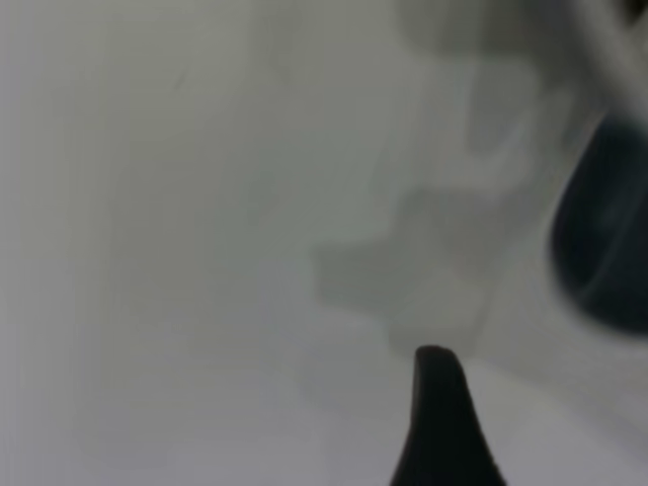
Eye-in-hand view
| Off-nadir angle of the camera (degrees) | 27° |
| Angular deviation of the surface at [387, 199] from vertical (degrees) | 90° |
